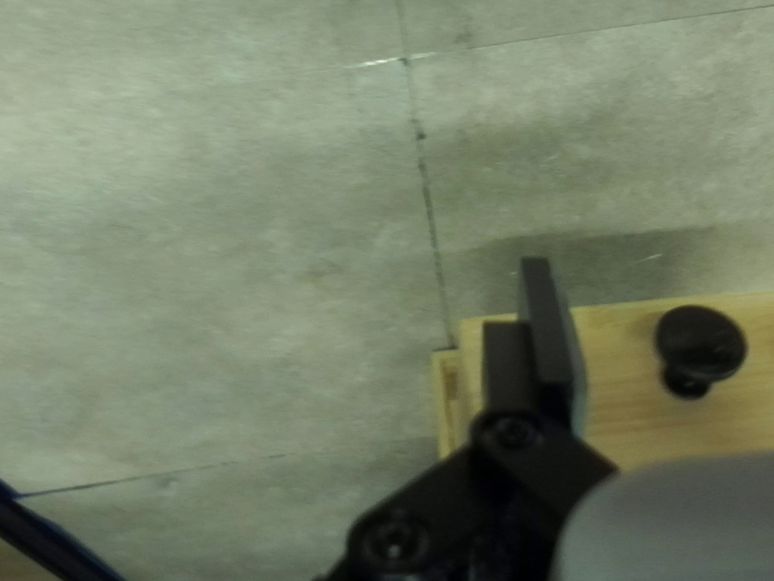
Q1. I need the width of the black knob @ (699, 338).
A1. 29mm.

